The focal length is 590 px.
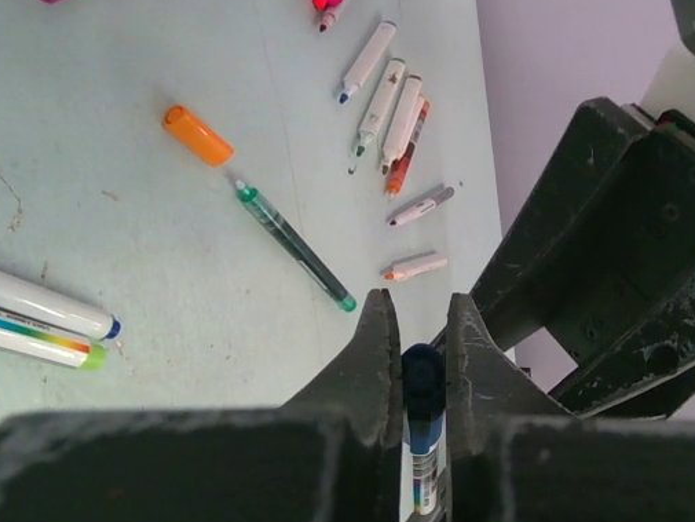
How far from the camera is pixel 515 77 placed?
0.721 m

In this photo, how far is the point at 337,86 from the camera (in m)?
0.382

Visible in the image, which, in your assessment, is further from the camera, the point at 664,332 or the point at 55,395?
the point at 55,395

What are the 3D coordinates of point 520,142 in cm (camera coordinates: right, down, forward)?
(22.3, -15.2, 73.0)

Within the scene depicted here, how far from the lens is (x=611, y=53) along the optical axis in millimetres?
660

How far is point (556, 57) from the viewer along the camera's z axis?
692 mm

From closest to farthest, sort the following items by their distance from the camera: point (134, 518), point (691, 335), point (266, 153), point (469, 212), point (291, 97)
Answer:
point (134, 518)
point (691, 335)
point (266, 153)
point (291, 97)
point (469, 212)

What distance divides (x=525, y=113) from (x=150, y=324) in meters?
0.603

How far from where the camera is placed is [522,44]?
0.709m

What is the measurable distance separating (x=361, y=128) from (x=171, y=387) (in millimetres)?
220

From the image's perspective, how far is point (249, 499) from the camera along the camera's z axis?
3.4cm

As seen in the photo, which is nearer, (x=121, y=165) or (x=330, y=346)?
(x=121, y=165)

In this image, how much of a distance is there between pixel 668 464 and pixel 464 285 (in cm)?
55.4

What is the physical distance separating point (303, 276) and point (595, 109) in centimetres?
20.5

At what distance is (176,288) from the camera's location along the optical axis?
25.7 cm

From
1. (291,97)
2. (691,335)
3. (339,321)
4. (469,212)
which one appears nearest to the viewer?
(691,335)

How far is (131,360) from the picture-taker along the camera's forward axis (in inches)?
9.29

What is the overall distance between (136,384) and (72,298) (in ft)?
0.138

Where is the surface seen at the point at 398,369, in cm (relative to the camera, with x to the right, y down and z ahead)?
(0.9, 1.8, 10.0)

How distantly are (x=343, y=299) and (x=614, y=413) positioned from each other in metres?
0.206

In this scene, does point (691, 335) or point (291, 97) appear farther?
point (291, 97)

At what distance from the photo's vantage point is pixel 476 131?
0.650m

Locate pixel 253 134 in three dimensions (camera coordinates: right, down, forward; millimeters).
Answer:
(-46, -64, 305)
